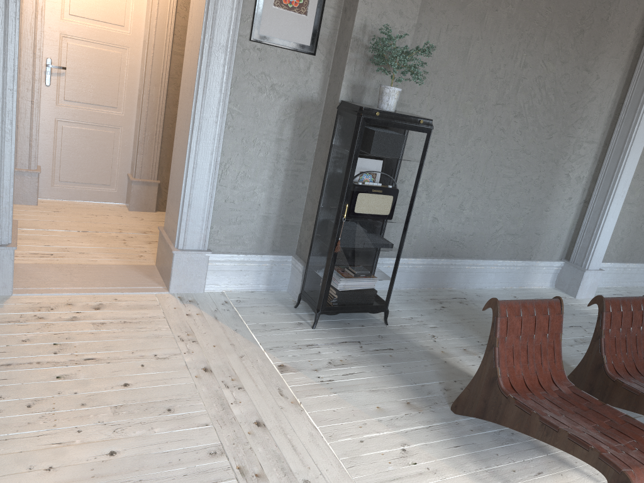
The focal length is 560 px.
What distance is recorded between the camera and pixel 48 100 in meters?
4.78

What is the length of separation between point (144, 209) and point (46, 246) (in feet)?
4.28

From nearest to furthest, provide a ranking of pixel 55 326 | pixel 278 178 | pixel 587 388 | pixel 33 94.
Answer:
1. pixel 55 326
2. pixel 587 388
3. pixel 278 178
4. pixel 33 94

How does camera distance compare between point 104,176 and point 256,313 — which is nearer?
point 256,313

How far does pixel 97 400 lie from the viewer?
2.54 metres

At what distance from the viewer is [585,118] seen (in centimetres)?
511

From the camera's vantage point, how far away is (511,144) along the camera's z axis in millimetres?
4793

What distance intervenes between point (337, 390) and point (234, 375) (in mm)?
558

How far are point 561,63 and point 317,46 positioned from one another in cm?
230

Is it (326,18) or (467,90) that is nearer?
(326,18)

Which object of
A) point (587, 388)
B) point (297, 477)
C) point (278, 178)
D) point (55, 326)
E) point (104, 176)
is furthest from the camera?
point (104, 176)

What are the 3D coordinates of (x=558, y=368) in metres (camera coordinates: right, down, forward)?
(1.16, 0.69, 3.03)

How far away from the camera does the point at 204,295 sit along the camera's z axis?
12.5ft

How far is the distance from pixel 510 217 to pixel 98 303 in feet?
11.6

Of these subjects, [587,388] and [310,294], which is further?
[310,294]

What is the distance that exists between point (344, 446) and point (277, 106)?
2.19 m

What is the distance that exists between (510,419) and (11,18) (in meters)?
3.22

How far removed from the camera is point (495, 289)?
527cm

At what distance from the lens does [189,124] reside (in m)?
3.48

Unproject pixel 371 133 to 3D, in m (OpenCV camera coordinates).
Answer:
(0.15, -0.65, 3.38)

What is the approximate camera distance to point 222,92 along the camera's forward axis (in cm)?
347

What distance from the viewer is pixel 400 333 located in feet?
12.8

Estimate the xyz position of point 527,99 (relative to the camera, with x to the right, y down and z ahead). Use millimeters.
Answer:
(1530, -1197, 4701)
